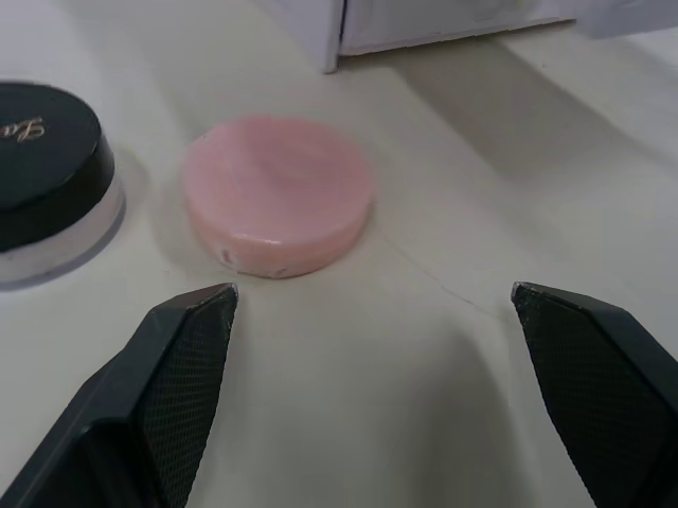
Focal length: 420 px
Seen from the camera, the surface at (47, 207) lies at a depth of 9.3 centimetres.
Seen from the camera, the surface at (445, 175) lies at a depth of 14.8 centimetres.
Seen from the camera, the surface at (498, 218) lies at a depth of 13.8 centimetres.
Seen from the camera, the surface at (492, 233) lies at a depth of 13.3 centimetres.
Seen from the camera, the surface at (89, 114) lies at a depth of 10.9 centimetres.
